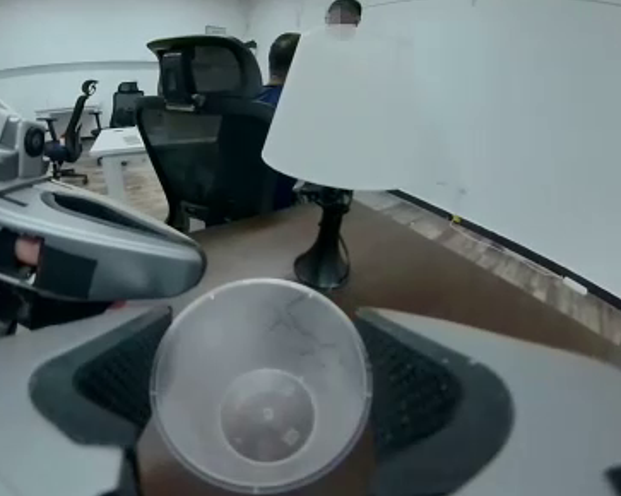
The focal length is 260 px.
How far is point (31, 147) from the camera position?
8.1 centimetres

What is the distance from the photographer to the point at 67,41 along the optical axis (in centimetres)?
200.0

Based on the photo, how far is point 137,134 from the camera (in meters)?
1.110

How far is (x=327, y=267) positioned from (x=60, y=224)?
0.370 meters

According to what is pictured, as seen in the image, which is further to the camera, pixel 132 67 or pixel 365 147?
pixel 132 67

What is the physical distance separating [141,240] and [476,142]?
2627mm

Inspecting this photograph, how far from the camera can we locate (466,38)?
5.490 feet

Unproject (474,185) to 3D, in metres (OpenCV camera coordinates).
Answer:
(1.514, -0.496, 2.177)

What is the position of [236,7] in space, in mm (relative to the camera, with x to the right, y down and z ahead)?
(-1255, -4525, 3397)

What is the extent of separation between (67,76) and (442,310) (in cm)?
509.4

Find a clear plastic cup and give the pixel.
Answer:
(259, 387)

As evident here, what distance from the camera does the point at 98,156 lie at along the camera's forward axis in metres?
0.843

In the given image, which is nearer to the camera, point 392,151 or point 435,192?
point 392,151

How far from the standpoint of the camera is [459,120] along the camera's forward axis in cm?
204.5

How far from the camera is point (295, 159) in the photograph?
0.262 meters

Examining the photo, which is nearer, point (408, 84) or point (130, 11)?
point (408, 84)

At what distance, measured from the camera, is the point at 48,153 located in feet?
4.939

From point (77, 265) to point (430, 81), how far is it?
2.830 metres
